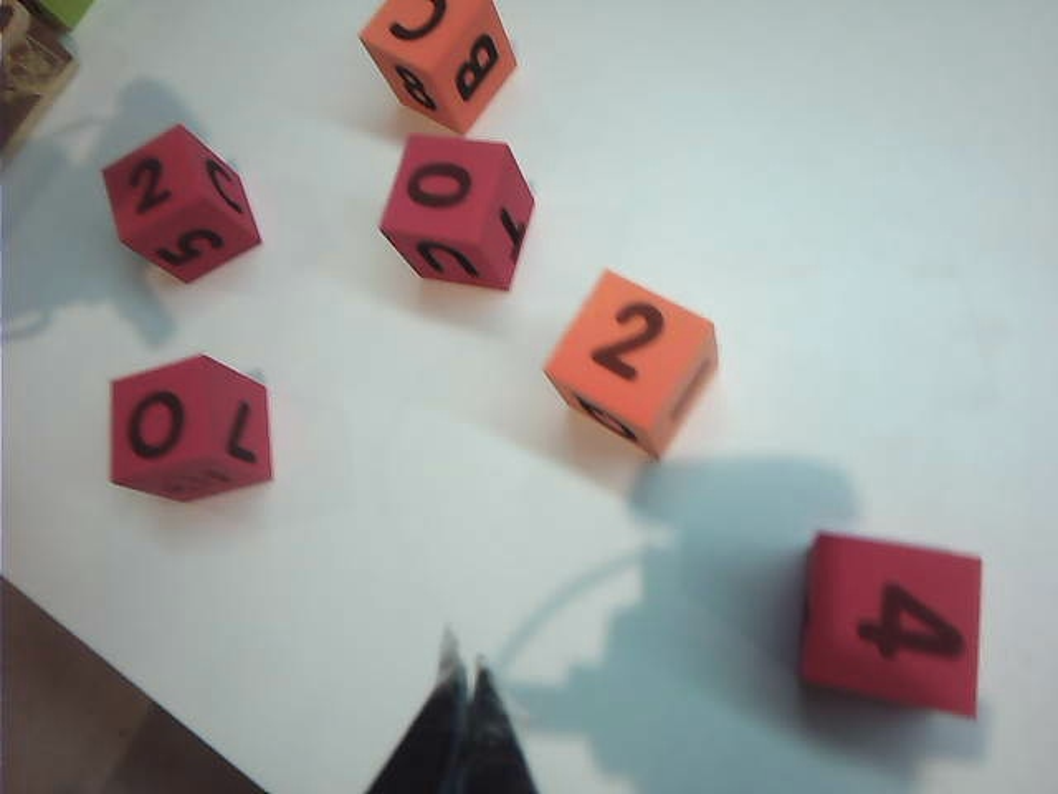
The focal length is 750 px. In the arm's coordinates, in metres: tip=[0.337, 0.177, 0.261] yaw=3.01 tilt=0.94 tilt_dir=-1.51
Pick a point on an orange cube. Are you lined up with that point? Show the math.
Orange cube: at (633, 359)
Going straight down, the gripper lands at: (660, 688)
Offset right in the image ≈ -0.001 m
Offset up in the image ≈ 0.120 m
Image right, in the arm's axes = (cos(yaw), sin(yaw)) = (cos(3.01), sin(3.01)) = (-0.991, 0.131)
Image up, in the arm's axes = (-sin(yaw), cos(yaw)) = (-0.131, -0.991)
Move = offset right × image right + offset up × image up = -0.001 × (-0.991, 0.131) + 0.120 × (-0.131, -0.991) = (-0.015, -0.119) m
Goal = tip + move = (0.337, 0.177) + (-0.015, -0.119) = (0.322, 0.058) m
Length of the move = √((-0.015)² + (-0.119)²) = 0.120 m
Lined up (within 0.02 m)? 0.120 ≥ 0.02, so no
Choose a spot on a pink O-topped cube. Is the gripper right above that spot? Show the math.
Pink O-topped cube: at (460, 199)
Going straight down, the gripper lands at: (660, 688)
Offset right in the image ≈ -0.076 m
Offset up in the image ≈ 0.203 m
Image right, in the arm's axes = (cos(yaw), sin(yaw)) = (cos(3.01), sin(3.01)) = (-0.991, 0.131)
Image up, in the arm's axes = (-sin(yaw), cos(yaw)) = (-0.131, -0.991)
Move = offset right × image right + offset up × image up = -0.076 × (-0.991, 0.131) + 0.203 × (-0.131, -0.991) = (0.049, -0.211) m
Goal = tip + move = (0.337, 0.177) + (0.049, -0.211) = (0.386, -0.034) m
Length of the move = √(0.049² + (-0.211)²) = 0.217 m
Lined up (within 0.02 m)? 0.217 ≥ 0.02, so no
